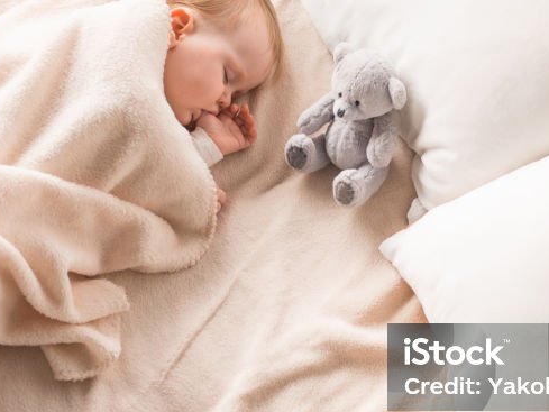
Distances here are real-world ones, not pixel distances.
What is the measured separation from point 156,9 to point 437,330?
585mm

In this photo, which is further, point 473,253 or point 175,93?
point 175,93

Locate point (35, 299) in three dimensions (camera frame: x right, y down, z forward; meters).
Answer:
(-0.28, 0.11, 1.08)

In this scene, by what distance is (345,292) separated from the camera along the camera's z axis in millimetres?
1218

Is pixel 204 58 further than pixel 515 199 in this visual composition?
Yes

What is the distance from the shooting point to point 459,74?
1226 mm

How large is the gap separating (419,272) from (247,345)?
0.24 metres

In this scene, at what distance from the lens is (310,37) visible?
1.47 metres

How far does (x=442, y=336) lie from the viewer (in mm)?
1115

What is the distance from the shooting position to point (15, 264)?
3.44 ft

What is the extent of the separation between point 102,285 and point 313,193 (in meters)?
0.33

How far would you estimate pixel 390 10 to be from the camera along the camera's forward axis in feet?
4.35

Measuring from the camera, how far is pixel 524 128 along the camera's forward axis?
1182mm

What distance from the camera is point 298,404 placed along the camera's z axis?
113 centimetres

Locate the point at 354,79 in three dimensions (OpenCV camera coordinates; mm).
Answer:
(106, -169, 1254)

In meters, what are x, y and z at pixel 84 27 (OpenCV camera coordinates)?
(-0.26, -0.24, 1.27)

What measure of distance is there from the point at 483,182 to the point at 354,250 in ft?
0.63

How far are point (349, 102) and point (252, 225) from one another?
0.22 meters

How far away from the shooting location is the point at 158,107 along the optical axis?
123 centimetres

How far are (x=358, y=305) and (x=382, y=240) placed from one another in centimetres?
12
